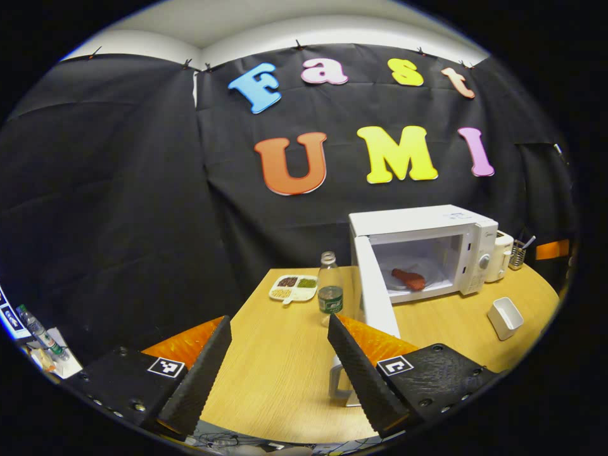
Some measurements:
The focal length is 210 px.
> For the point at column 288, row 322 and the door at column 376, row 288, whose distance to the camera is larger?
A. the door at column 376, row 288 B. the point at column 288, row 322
B
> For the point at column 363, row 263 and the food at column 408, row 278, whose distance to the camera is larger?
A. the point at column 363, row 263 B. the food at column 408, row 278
B
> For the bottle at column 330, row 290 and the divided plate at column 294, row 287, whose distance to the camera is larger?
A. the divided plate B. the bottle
A
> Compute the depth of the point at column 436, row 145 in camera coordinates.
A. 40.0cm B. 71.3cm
B
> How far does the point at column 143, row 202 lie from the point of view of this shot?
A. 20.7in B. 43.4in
A
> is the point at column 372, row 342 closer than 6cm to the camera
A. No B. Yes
A
